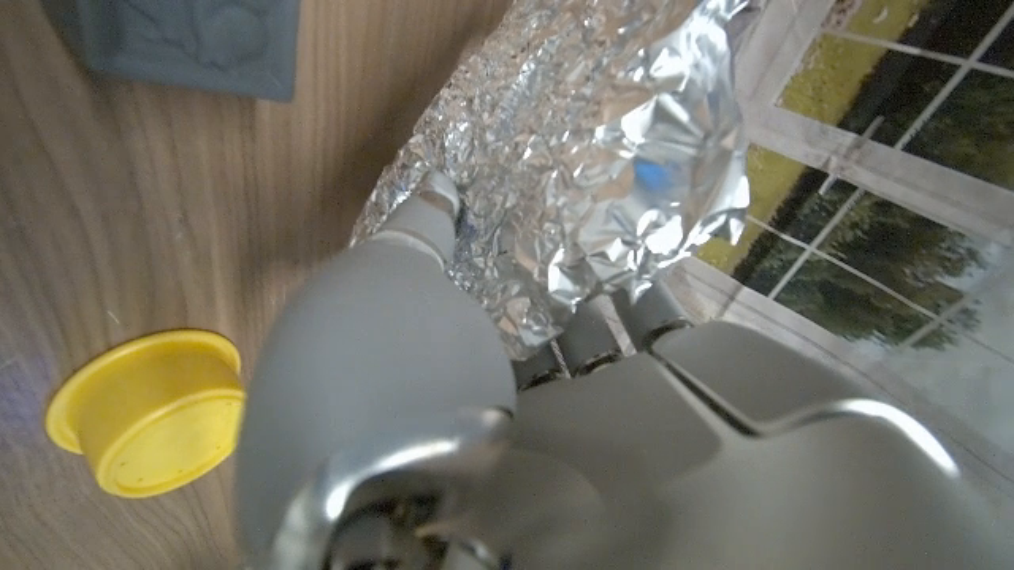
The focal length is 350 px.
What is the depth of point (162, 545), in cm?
29.6
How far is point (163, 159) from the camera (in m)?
0.161
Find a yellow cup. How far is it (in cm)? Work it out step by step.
Pixel: (146, 415)
Edges: (118, 345), (188, 484)
Apparent size = sqrt((188 - 118)**2 + (484 - 345)**2) = 156 px
Real size ~ 8.9 cm
Distance = focal length * real size / apparent size = 350 * 8.9 / 156 = 20.0 cm
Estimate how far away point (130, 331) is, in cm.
18.7
